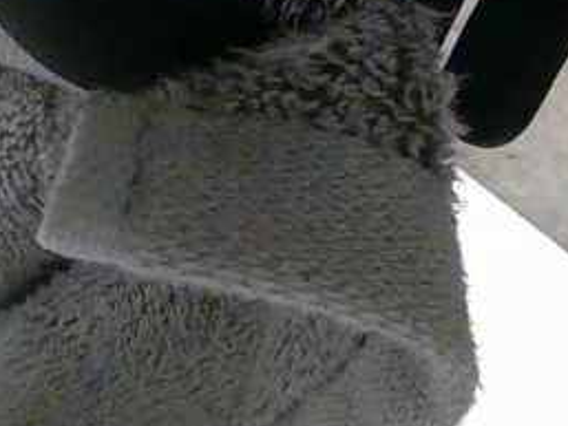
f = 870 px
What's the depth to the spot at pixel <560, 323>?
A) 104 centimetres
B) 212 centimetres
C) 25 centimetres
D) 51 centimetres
D

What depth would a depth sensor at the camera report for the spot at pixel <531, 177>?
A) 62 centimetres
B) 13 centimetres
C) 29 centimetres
A

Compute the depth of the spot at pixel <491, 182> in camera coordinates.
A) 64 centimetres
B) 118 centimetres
A

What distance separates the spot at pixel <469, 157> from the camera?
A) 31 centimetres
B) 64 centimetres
B

